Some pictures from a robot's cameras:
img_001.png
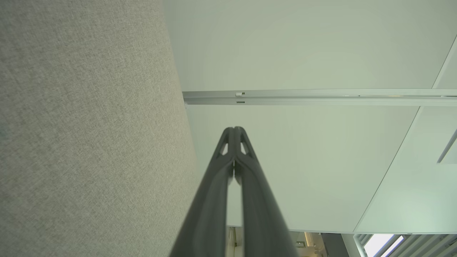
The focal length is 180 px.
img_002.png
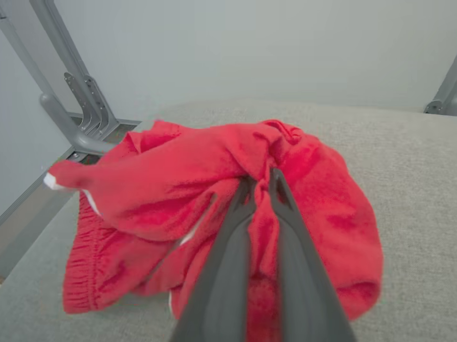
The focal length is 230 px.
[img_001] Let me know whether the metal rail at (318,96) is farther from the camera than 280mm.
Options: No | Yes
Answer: Yes
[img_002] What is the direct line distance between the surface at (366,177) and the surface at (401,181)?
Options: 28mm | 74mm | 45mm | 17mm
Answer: 28mm
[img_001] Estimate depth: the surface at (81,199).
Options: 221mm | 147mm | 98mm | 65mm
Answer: 147mm
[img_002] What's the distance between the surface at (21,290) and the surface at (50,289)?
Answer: 21mm
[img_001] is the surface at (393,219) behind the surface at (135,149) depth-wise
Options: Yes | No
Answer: Yes
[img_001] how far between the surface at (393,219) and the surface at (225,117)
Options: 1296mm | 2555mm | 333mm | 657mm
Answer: 1296mm
